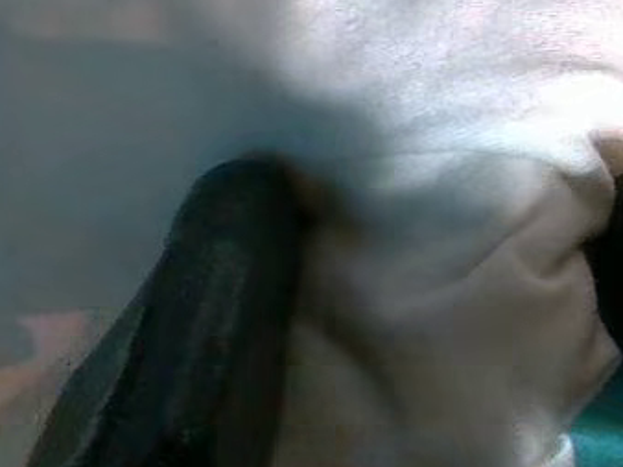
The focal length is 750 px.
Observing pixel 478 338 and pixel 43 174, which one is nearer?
pixel 478 338

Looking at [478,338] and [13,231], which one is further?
[13,231]

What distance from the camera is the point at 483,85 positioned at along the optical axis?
0.277ft

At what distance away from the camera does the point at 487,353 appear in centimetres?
8.0

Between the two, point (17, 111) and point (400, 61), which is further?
point (17, 111)

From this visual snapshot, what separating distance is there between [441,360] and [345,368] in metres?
0.012

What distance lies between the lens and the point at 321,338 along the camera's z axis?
8.9 cm

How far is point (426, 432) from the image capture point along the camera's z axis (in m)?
0.082

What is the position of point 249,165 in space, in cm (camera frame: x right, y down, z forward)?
(-0.7, -0.8, 9.1)

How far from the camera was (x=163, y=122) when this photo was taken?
0.104 metres

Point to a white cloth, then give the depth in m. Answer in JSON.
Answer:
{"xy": [264, 30], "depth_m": 0.093}

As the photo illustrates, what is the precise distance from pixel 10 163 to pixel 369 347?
64mm

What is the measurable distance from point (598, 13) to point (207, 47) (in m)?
0.052

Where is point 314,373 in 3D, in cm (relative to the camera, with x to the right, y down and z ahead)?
(0.1, 1.6, 8.9)

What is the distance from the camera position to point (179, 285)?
0.071 m

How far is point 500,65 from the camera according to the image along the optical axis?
0.280ft

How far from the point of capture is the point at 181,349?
0.065 m
